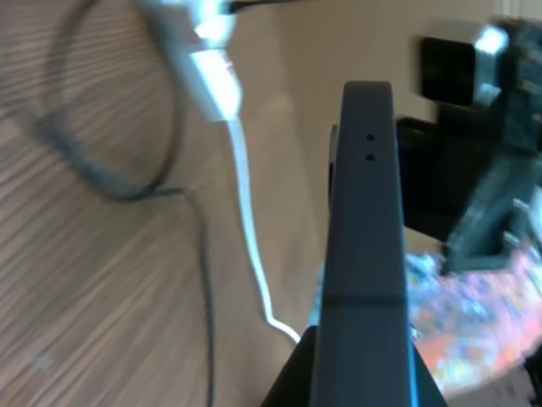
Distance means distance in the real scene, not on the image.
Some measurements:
- spatial distance the spot at [421, 260] to the spot at [473, 367]: 36.6 cm.
- depth reading for the spot at [257, 388]: 60.2 cm.
- lens-to-spot at [181, 151] distance: 47.6 cm.
- closer: the spot at [209, 152] or the spot at [473, 367]: The spot at [209, 152].
- the spot at [421, 260] depth: 107.9 cm.
